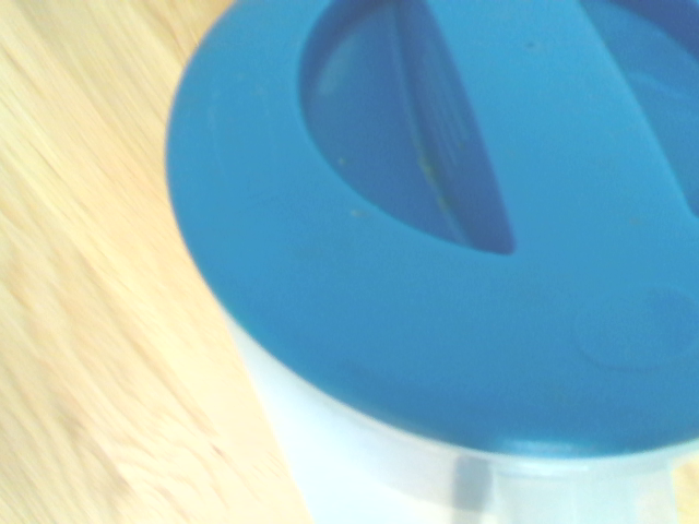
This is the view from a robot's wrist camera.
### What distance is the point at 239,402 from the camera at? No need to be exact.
It's roughly 37cm from the lens.

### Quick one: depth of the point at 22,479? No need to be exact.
35cm.

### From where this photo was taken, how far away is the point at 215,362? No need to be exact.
Close to 37cm.

